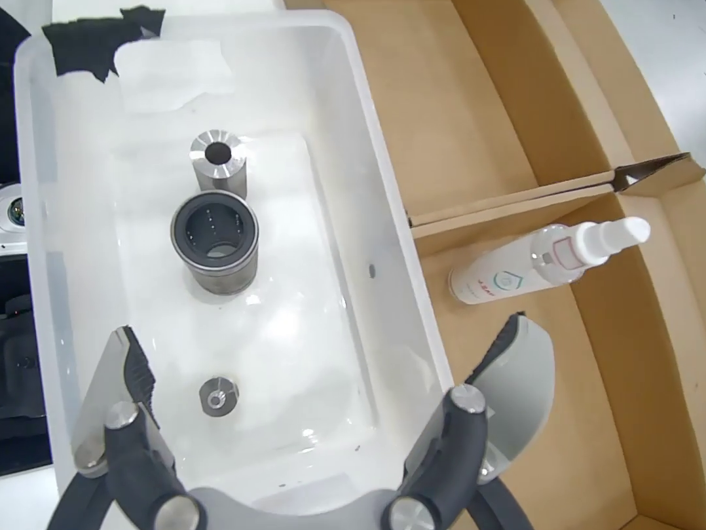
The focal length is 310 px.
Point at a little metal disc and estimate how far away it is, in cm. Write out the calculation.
Location: (216, 396)
Opposite edges: (214, 377), (224, 415)
Apparent size = √((224 - 214)² + (415 - 377)²) = 39 px
Real size ≈ 2.4 cm
Distance = focal length · real size / apparent size = 310 · 2.4 / 39 = 19.1 cm
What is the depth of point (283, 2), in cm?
30.5
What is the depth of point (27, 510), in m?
0.39
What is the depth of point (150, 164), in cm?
25.8
